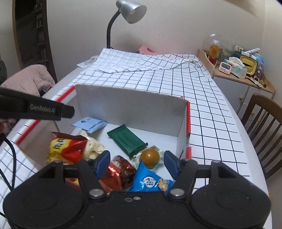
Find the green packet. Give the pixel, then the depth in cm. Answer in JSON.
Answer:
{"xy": [126, 140], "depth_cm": 30.4}

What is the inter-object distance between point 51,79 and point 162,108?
1018mm

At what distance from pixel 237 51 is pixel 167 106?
98.2 centimetres

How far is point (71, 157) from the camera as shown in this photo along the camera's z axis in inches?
8.15

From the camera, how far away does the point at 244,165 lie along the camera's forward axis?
25.8cm

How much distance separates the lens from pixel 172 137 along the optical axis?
33.3cm

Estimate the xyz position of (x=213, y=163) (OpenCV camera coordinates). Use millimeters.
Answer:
(51, 34, 82)

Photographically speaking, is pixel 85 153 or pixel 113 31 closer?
pixel 85 153

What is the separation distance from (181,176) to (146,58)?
32.24 inches

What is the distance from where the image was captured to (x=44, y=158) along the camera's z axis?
22.6 cm

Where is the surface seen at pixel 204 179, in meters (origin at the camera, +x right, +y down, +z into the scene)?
(0.134, 0.133, 0.238)

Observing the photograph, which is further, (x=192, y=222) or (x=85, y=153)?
(x=85, y=153)

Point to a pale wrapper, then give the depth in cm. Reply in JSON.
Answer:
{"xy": [93, 145], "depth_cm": 26.4}

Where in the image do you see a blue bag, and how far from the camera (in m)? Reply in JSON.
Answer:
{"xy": [149, 182], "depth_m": 0.192}

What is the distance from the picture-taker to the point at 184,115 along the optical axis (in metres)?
0.275

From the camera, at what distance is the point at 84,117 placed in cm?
37.2

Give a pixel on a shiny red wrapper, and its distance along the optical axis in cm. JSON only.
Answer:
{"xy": [120, 171], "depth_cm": 19.2}

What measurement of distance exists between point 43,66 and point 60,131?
92.2 centimetres

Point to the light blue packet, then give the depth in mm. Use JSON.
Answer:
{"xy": [90, 123], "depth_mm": 310}

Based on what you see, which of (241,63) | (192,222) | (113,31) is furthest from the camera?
(113,31)

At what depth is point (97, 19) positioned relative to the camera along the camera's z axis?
81.0 cm

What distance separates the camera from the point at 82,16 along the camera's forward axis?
792mm

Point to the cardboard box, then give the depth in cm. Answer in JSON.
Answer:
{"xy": [133, 108], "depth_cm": 31.6}
